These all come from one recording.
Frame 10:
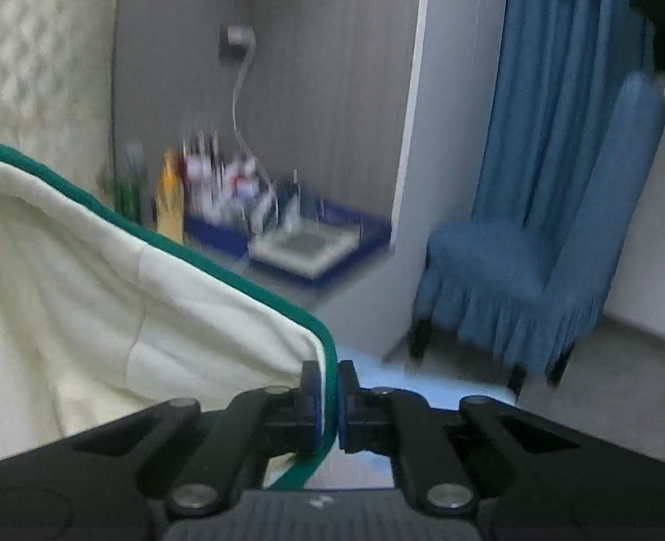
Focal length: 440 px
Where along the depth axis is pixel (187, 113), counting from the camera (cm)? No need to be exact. Approximately 90 cm
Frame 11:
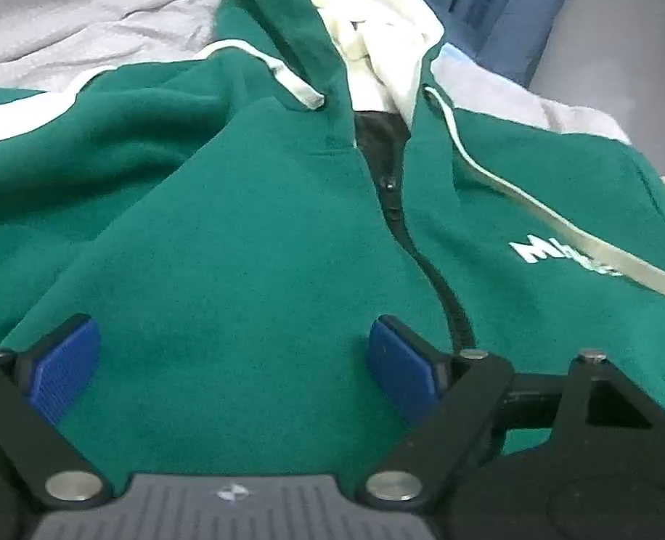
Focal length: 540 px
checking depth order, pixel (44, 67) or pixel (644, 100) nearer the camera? Pixel (44, 67)
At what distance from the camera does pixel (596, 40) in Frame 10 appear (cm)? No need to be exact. Approximately 114 cm
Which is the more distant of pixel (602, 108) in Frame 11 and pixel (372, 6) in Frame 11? Pixel (602, 108) in Frame 11
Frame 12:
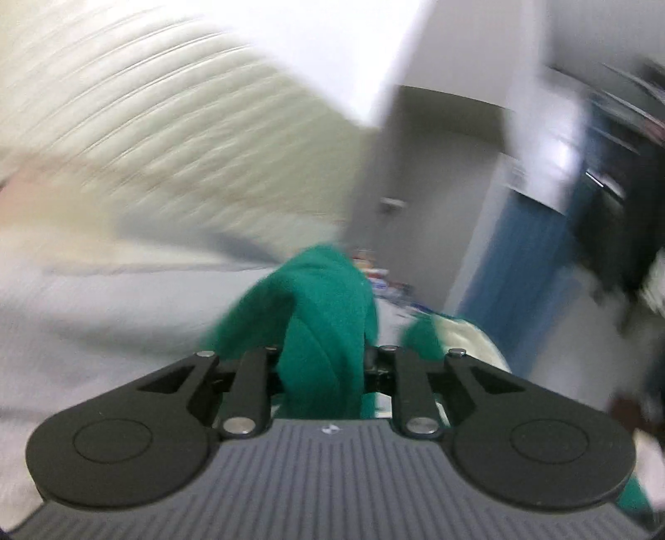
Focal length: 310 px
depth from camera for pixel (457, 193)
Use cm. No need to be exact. Approximately 130 cm
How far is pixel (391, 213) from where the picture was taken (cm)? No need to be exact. Approximately 143 cm
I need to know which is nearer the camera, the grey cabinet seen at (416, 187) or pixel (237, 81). Pixel (237, 81)
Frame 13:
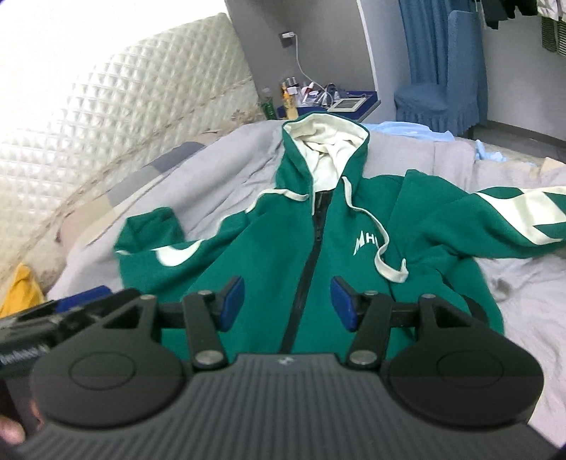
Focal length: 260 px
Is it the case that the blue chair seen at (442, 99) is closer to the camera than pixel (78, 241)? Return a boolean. False
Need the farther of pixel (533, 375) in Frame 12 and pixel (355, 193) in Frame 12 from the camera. Pixel (533, 375) in Frame 12
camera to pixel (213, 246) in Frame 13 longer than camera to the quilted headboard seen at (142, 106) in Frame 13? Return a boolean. False
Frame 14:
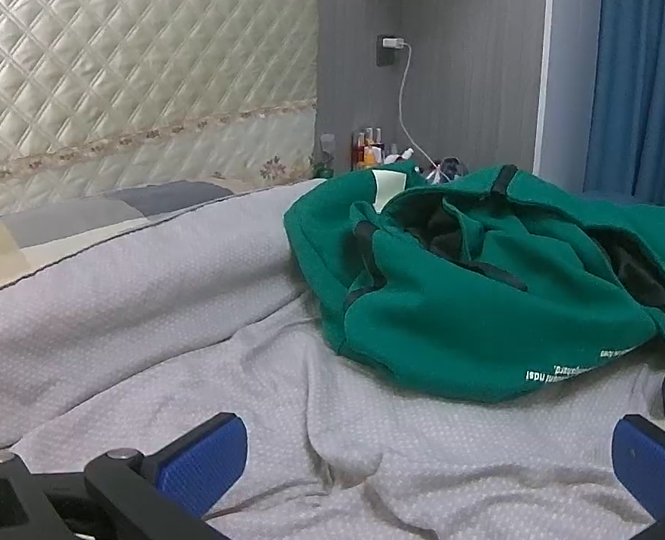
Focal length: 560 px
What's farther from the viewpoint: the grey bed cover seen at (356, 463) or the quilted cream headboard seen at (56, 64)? The quilted cream headboard
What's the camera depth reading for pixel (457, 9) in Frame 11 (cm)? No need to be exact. Approximately 187 cm
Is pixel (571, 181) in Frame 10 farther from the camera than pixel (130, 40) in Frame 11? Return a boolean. True
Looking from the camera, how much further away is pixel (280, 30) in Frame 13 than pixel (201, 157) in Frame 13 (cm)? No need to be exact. Approximately 47 cm
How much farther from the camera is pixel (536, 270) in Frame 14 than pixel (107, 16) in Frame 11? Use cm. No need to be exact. 7 cm
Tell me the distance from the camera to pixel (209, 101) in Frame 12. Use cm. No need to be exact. Approximately 55 cm
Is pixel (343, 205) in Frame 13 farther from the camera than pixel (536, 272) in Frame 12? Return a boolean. False
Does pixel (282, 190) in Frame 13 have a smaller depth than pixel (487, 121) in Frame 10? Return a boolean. True
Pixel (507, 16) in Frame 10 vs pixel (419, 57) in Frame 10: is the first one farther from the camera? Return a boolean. True
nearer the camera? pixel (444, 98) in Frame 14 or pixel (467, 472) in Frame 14 Pixel (467, 472) in Frame 14
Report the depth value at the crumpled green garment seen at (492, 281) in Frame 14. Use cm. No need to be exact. Approximately 47 cm
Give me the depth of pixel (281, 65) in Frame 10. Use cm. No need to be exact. Approximately 96 cm
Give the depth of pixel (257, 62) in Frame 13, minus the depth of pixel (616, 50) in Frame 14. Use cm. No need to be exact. -77 cm
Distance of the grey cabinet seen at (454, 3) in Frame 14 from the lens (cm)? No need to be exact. Approximately 141 cm
